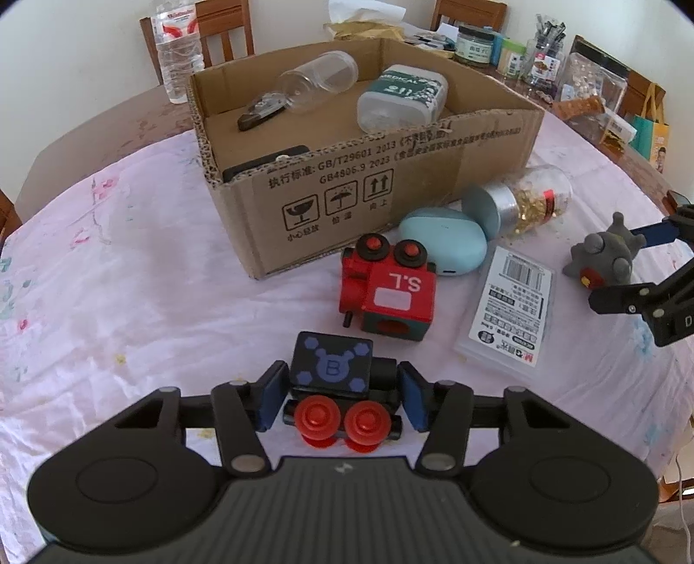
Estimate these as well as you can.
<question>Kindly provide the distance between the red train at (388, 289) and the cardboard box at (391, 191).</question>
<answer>2.5 inches</answer>
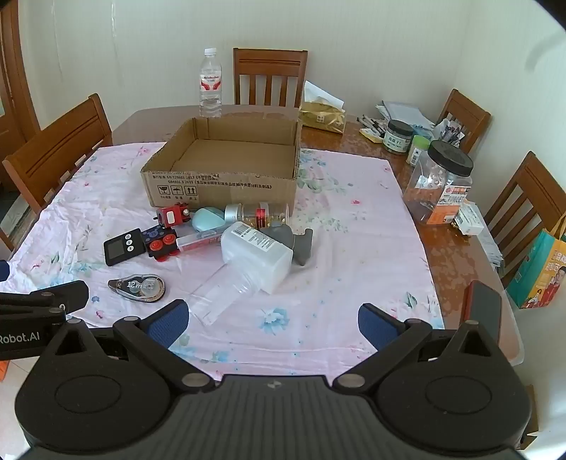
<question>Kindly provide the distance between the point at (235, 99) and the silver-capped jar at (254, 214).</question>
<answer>46.6 inches</answer>
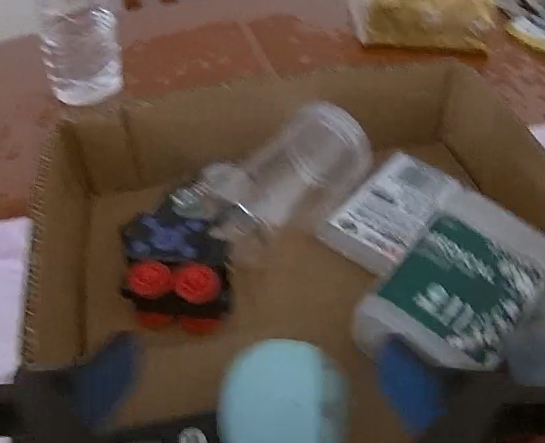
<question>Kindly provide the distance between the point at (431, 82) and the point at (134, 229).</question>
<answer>7.9 inches</answer>
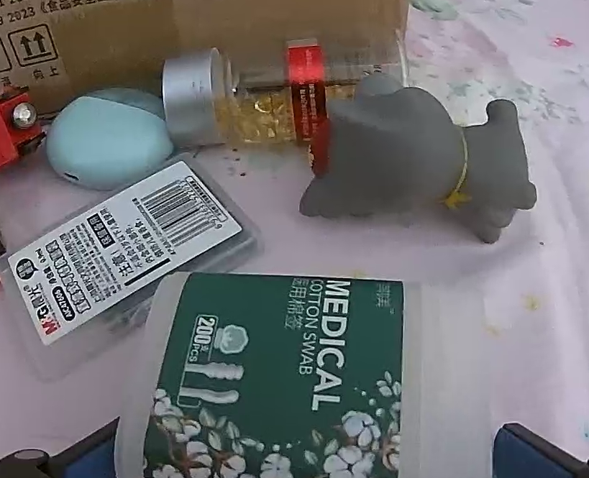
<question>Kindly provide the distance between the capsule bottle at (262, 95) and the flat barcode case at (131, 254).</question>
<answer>2.9 inches</answer>
